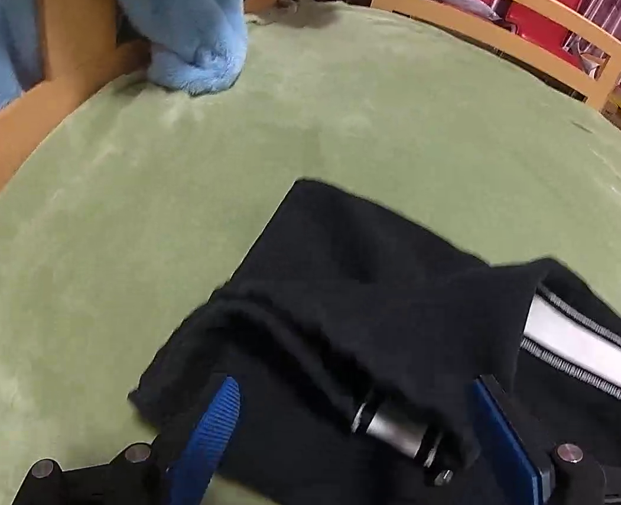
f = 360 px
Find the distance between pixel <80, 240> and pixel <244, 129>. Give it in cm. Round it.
20 centimeters
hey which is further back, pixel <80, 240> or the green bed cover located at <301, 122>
The green bed cover located at <301, 122>
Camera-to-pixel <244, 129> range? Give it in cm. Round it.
36 centimeters
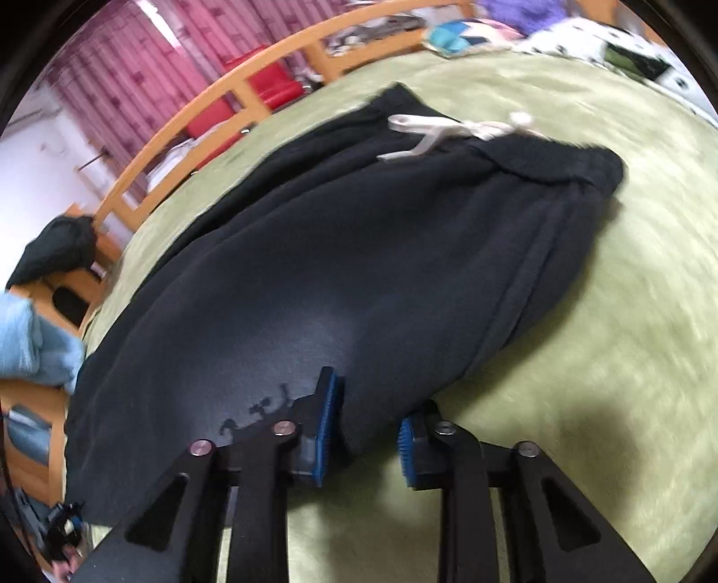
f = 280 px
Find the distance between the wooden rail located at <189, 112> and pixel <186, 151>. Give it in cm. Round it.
112 centimeters
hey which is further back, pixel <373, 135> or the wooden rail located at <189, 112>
The wooden rail located at <189, 112>
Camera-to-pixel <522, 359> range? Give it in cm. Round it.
11 centimeters
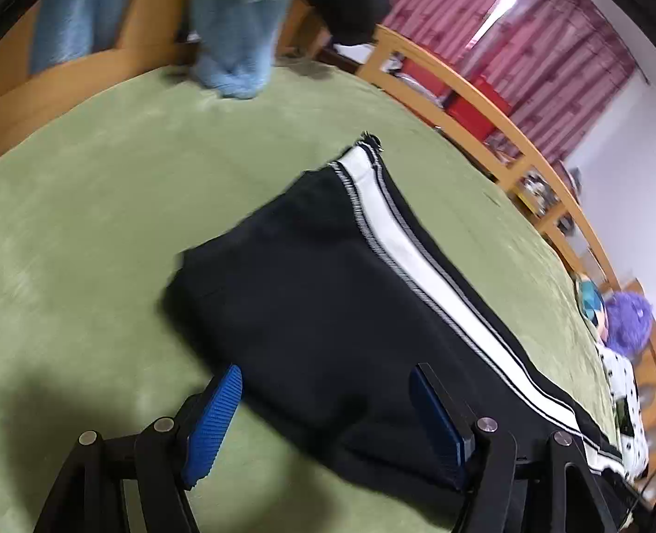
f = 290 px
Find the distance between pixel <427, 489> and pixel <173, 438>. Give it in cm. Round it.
16 centimeters
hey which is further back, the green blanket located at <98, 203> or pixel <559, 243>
Pixel <559, 243>
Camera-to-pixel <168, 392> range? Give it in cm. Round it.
11 centimeters
